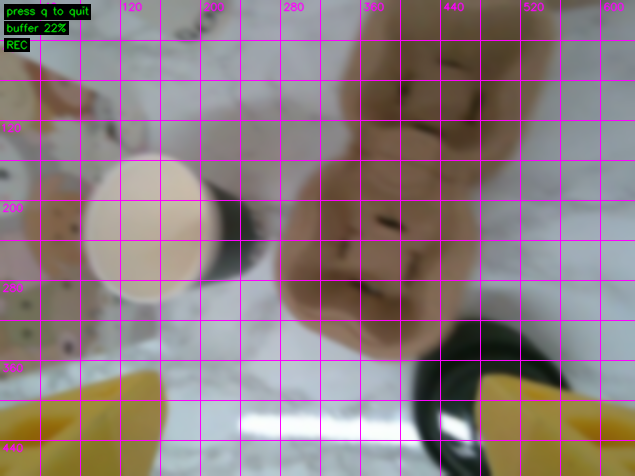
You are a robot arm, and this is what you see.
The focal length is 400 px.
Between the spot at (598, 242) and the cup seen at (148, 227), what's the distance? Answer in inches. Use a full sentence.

The Euclidean distance from the spot at (598, 242) to the cup seen at (148, 227) measures 11.4in.

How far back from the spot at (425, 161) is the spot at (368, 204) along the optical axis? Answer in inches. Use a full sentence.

From the viewpoint, the spot at (368, 204) is farther than the spot at (425, 161) by approximately 1.7in.

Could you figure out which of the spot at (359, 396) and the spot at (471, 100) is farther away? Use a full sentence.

Comparing the spot at (359, 396) with the spot at (471, 100), the object at greater depth is the spot at (359, 396).

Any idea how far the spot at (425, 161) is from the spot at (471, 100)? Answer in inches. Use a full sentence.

A string stretched from the spot at (425, 161) to the spot at (471, 100) would measure 2.7in.

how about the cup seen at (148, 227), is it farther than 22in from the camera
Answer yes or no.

no

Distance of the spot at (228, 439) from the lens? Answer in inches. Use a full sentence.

In camera coordinates, the spot at (228, 439) has a depth of 12.7in.

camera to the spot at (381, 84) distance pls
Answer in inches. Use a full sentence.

The spot at (381, 84) is at a depth of 9.7in.

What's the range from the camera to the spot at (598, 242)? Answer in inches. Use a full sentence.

The spot at (598, 242) sits 10.1in from the camera.

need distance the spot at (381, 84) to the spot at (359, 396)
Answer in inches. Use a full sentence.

The estimated distance from the spot at (359, 396) to the spot at (381, 84) is 8.6in.

